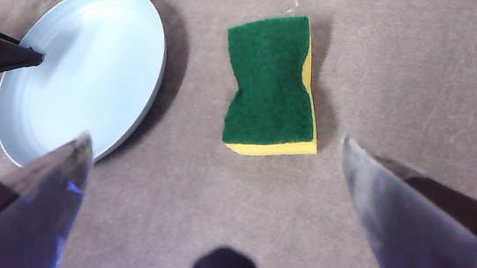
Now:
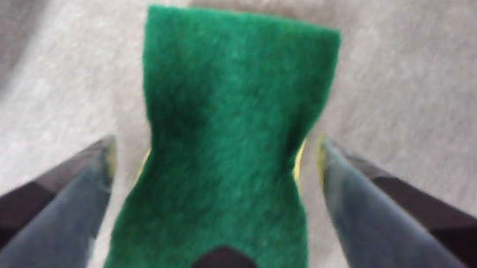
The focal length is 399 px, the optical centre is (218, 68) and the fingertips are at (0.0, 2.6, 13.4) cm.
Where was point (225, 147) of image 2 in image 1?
[268, 77]
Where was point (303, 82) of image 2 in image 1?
[295, 39]
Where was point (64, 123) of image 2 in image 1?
[202, 99]
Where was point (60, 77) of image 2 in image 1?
[198, 80]
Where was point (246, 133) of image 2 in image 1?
[274, 64]
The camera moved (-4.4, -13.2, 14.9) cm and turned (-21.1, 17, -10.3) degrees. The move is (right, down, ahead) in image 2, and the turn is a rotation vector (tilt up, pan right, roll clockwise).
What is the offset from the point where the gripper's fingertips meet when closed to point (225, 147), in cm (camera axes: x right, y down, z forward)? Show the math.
Same point in image 1: (268, 77)
Lens distortion: small
Without the rotation = (268, 77) rotated by (21.1, -17, 10.3) degrees = (159, -78)
Shift in y = -78 - 147 = -225 px
Pixels from centre = -78 - 68 = -146 px
Depth = (focal length × move down - pixels from centre × move ahead) / shift = (399 × (-13.2) - (-146) × 14.9) / (-225) = (-5266.8 - (-2175.4)) / (-225) = -3091.4 / (-225) = 13.7 cm
Right of the camera = (x - centre x) × depth / focal length = (225 - 218) × 13.7 / 399 = 0.2 cm
Down from the camera = (y - centre y) × depth / focal length = (147 - 68) × 13.7 / 399 = 2.7 cm
Offset = (right, down, depth) - fingertips = (0.2, 2.7, 13.7) - (0.0, 2.6, 13.4) = (0.2, 0.1, 0.3) cm
Between the fingers? yes
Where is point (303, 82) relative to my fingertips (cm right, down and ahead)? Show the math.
Same point in image 1: (295, 39)
Lens distortion: small
Without the rotation = (295, 39) rotated by (21.1, -17, 10.3) degrees = (195, -114)
Shift in y = -114 - 82 = -196 px
Pixels from centre = -114 - 68 = -182 px
Depth = (focal length × move down - pixels from centre × move ahead) / shift = (399 × (-13.2) - (-182) × 14.9) / (-196) = (-5266.8 - (-2711.8)) / (-196) = -2555 / (-196) = 13.0 cm
Right of the camera = (x - centre x) × depth / focal length = (303 - 218) × 13.0 / 399 = 2.8 cm
Down from the camera = (y - centre y) × depth / focal length = (82 - 68) × 13.0 / 399 = 0.5 cm
Offset = (right, down, depth) - fingertips = (2.8, 0.5, 13.0) - (0.0, 2.6, 13.4) = (2.8, -2.1, -0.4) cm
Between the fingers? no
